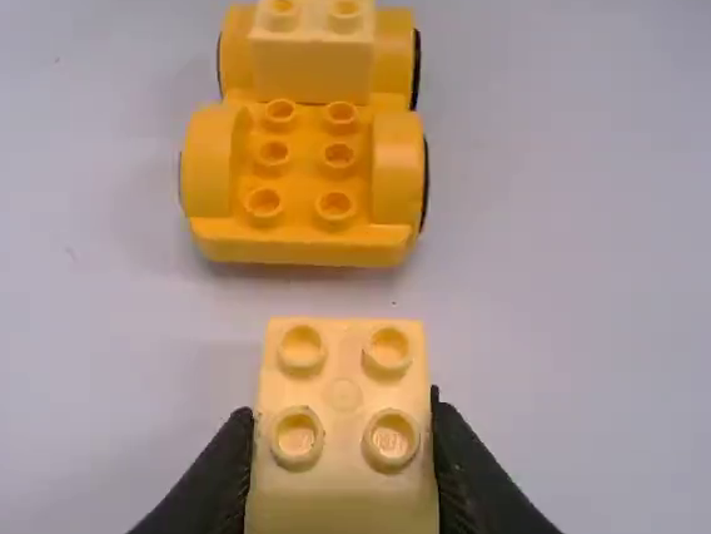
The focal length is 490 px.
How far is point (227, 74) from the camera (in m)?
0.133
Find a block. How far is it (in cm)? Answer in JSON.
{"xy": [289, 183], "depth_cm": 11.7}
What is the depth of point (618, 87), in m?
0.177
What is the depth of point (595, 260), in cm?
13.4
